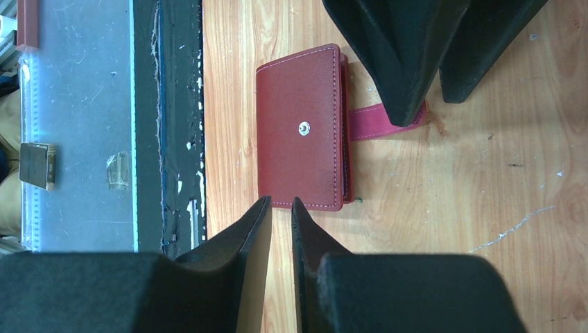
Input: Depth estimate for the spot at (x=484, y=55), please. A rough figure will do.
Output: 0.13 m
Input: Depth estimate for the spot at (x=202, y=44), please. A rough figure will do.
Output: 0.30 m
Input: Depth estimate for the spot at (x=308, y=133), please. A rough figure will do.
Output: 0.19 m
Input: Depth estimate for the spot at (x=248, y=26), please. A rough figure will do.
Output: 0.26 m
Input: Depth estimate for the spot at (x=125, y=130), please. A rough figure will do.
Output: 0.37 m
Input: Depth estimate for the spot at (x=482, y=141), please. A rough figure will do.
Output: 0.16 m
